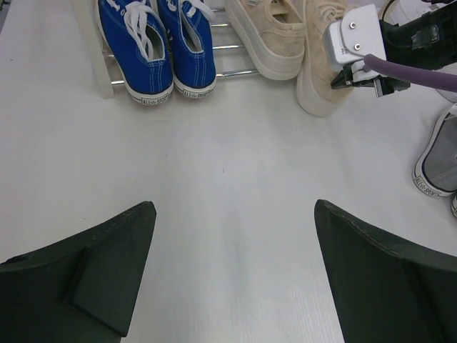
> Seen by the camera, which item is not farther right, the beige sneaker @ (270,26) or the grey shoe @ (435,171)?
the beige sneaker
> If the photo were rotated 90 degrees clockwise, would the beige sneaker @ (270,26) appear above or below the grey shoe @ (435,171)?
above
